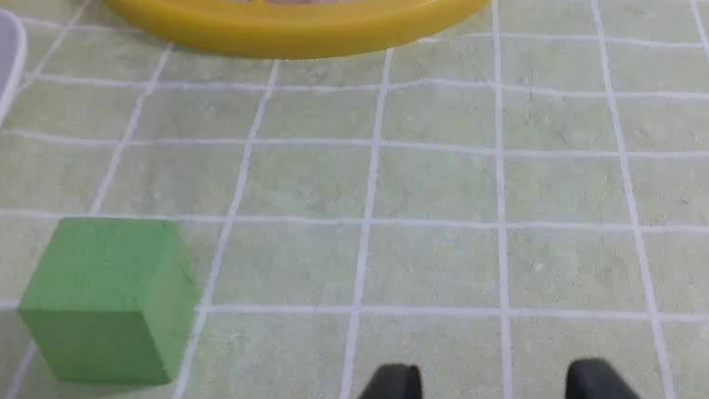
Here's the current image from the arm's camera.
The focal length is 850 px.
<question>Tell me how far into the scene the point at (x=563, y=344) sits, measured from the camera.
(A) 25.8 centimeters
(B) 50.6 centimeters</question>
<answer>A</answer>
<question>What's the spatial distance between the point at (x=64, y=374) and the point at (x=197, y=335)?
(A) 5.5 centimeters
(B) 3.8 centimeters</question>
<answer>B</answer>
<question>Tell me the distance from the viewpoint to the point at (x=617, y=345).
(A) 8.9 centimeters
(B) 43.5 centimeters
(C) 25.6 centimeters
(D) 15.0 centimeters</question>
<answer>C</answer>
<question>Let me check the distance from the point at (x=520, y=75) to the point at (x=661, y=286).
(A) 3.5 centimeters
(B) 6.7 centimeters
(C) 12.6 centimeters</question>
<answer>C</answer>
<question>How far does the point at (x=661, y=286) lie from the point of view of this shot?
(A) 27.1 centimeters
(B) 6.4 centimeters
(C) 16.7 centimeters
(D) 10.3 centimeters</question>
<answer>A</answer>
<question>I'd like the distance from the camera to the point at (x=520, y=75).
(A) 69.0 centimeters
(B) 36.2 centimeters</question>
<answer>B</answer>
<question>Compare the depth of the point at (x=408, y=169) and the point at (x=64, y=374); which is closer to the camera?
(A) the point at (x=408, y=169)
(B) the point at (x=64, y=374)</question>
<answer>B</answer>
